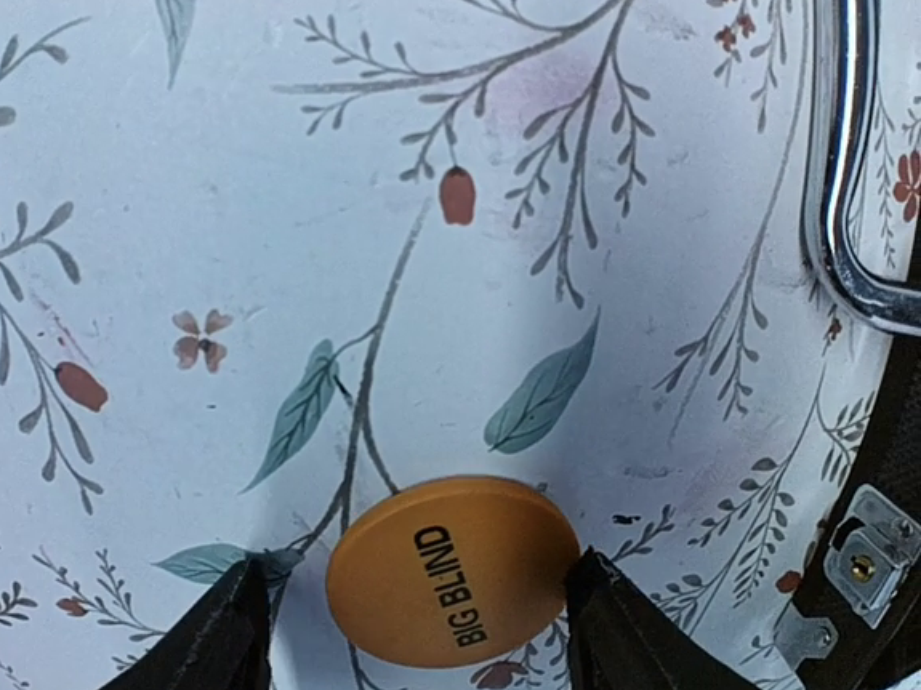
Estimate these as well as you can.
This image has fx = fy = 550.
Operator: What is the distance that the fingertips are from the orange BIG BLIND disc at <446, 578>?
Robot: around 0.6 centimeters
